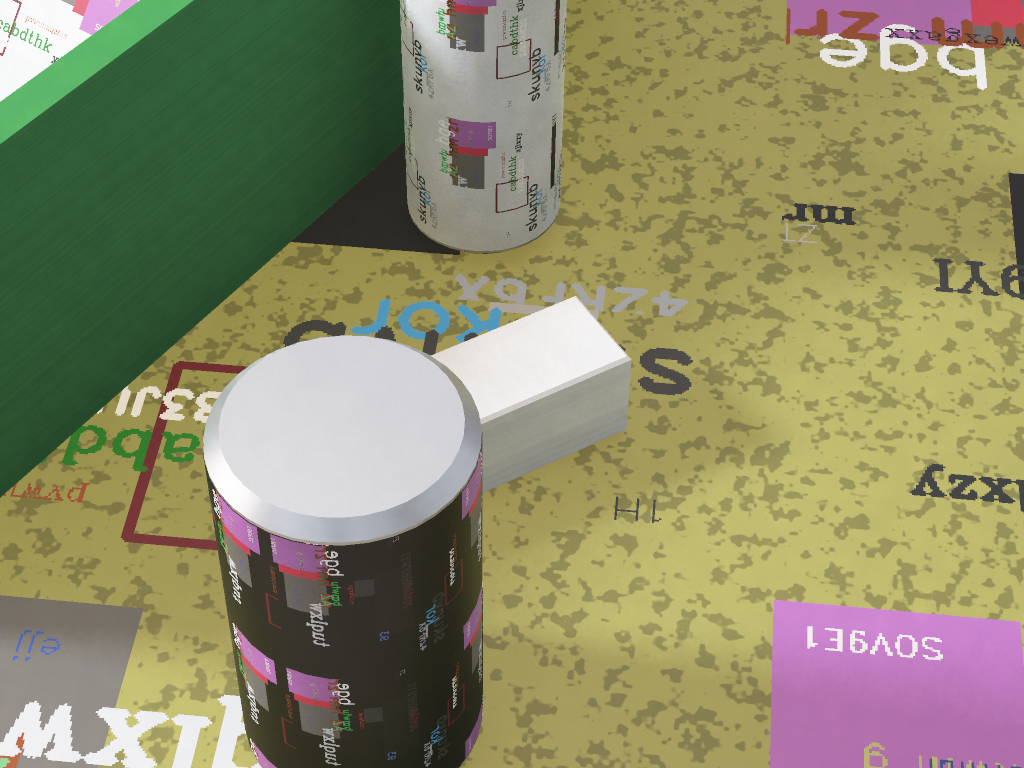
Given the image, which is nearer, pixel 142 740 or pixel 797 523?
pixel 142 740

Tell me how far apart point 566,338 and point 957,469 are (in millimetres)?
129

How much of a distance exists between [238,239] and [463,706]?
0.21 metres

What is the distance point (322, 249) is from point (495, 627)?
0.560ft

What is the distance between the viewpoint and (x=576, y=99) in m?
0.76

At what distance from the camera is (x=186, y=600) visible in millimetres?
600

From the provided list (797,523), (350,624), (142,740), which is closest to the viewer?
(350,624)

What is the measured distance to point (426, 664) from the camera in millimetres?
509

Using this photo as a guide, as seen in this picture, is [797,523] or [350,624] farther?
[797,523]

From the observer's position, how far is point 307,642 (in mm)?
493

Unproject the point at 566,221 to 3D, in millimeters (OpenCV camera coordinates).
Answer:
(19, -57, 714)

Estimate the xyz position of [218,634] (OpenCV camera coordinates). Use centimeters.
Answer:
(-8.5, 7.2, 59.2)

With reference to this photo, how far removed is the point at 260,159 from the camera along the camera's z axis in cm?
66.8

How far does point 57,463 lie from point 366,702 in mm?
172

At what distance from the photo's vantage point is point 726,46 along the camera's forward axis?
2.570ft

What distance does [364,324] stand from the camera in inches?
26.72

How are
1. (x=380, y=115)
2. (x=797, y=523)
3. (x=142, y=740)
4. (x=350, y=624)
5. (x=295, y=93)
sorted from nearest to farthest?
(x=350, y=624)
(x=142, y=740)
(x=797, y=523)
(x=295, y=93)
(x=380, y=115)

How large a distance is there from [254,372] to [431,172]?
0.20m

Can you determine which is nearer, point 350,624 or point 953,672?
point 350,624

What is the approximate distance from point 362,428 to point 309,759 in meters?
0.10

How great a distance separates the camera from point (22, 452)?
62.6cm

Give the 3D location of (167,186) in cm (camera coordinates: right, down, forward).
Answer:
(-10.6, -6.1, 63.0)

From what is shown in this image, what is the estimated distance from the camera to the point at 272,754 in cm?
54.2
